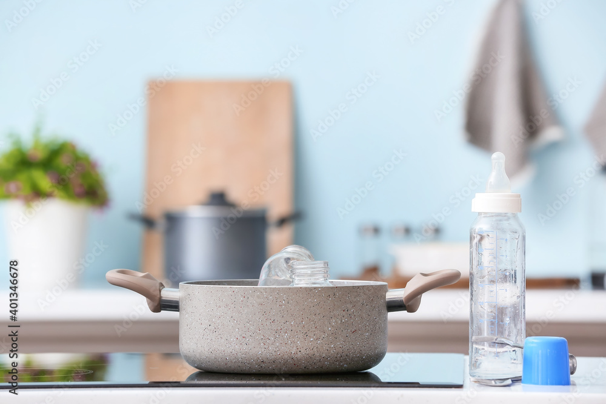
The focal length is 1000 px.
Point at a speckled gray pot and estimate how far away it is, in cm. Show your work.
Location: (282, 320)
Edges: (105, 277), (454, 281)
Size in the image = √((454 - 105)² + (281 - 277)²) = 349 px
True size ≈ 30.8 cm
Depth = focal length · true size / size in the image = 1000 · 30.8 / 349 = 88.3 cm
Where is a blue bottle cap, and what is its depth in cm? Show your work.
Location: (546, 361)
Edges: (539, 337), (552, 385)
Size in the image = √((552 - 539)² + (385 - 337)²) = 50 px
True size ≈ 4.4 cm
Depth = focal length · true size / size in the image = 1000 · 4.4 / 50 = 88.0 cm
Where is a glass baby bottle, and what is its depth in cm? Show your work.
Location: (496, 280)
Edges: (494, 378), (498, 152)
Size in the image = √((498 - 494)² + (378 - 152)²) = 226 px
True size ≈ 20.7 cm
Depth = focal length · true size / size in the image = 1000 · 20.7 / 226 = 91.6 cm
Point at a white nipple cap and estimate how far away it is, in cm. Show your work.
Location: (497, 191)
Edges: (496, 212), (500, 152)
Size in the image = √((500 - 496)² + (212 - 152)²) = 60 px
True size ≈ 5.4 cm
Depth = focal length · true size / size in the image = 1000 · 5.4 / 60 = 90.0 cm
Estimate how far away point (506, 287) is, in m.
0.917
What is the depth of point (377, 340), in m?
0.903
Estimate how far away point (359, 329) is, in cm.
88.6
